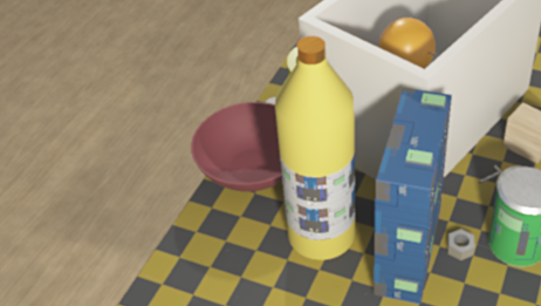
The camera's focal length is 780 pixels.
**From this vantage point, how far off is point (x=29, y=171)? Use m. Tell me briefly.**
Roughly 2.350 meters.

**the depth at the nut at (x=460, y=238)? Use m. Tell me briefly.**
0.996 meters, roughly.

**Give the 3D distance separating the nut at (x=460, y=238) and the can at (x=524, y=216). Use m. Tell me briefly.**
Best guess: 0.117 meters.

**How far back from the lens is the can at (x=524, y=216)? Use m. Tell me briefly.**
About 0.896 meters from the camera.

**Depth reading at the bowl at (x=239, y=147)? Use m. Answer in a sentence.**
It's roughly 1.149 meters from the lens.

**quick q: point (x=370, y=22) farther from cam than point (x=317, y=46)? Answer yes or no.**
yes

